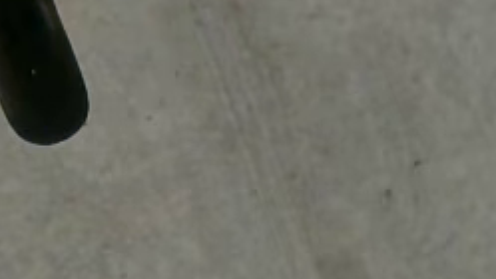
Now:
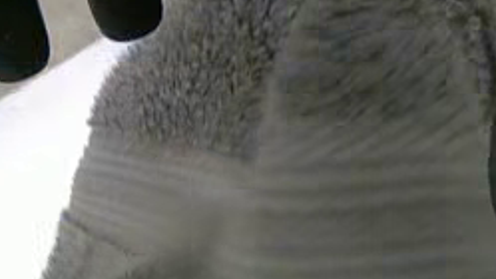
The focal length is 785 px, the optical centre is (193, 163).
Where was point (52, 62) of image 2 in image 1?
out of view
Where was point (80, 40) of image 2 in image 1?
out of view
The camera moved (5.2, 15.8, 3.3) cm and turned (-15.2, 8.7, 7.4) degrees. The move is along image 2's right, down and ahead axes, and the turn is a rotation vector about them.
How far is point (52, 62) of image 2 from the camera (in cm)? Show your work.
Match in image 1: out of view, so can't triangulate
Depth ≈ 70.7 cm
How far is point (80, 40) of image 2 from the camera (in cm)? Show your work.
Match in image 1: out of view, so can't triangulate
Depth ≈ 71.3 cm
